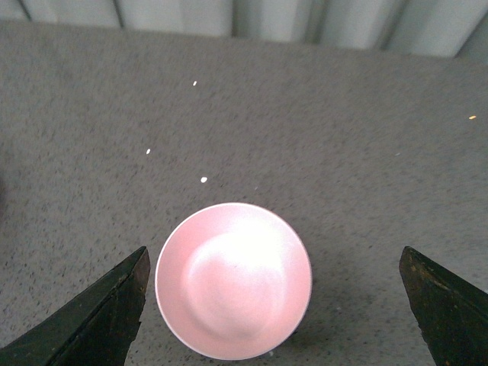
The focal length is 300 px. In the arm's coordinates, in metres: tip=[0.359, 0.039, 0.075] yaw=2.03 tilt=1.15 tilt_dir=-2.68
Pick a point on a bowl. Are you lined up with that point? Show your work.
Bowl: pixel (232, 280)
Going straight down, the gripper lands at: (251, 339)
Offset right in the image ≈ -0.015 m
Offset up in the image ≈ 0.050 m
Image right, in the arm's axes = (cos(yaw), sin(yaw)) = (cos(2.03), sin(2.03)) = (-0.443, 0.896)
Image up, in the arm's axes = (-sin(yaw), cos(yaw)) = (-0.896, -0.443)
Move = offset right × image right + offset up × image up = -0.015 × (-0.443, 0.896) + 0.050 × (-0.896, -0.443) = (-0.038, -0.036) m
Goal = tip + move = (0.359, 0.039) + (-0.038, -0.036) = (0.321, 0.003) m
Distance to move = √((-0.038)² + (-0.036)²) = 0.052 m
Lined up (within 0.02 m)? 0.052 ≥ 0.02, so no
